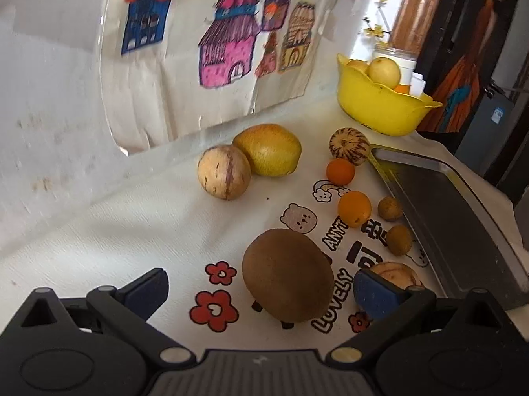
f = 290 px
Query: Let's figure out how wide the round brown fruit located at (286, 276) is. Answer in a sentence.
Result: I'd say 0.063 meters.
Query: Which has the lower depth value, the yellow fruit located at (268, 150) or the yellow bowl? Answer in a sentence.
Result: It's the yellow fruit.
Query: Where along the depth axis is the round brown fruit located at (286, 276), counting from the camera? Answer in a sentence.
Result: It's 0.161 meters away.
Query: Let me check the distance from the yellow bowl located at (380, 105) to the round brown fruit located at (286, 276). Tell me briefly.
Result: 0.392 meters
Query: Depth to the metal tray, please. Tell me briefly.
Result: Approximately 0.322 meters.
